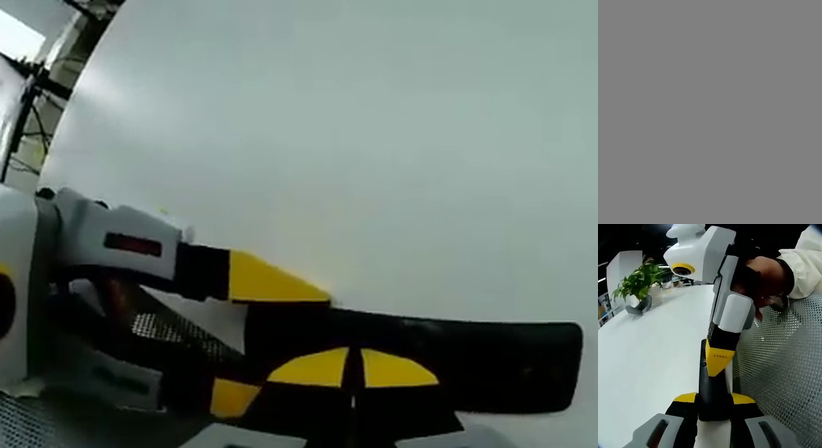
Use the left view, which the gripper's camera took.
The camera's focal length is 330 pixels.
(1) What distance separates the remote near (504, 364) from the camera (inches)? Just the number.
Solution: 4.0
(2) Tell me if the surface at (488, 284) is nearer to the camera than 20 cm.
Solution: Yes.
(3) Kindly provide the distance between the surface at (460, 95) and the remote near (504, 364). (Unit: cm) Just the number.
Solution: 13.0
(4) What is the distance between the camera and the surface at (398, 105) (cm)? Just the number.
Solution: 16.1
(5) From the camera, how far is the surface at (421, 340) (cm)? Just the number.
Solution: 12.3
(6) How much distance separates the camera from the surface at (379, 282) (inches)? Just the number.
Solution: 5.8
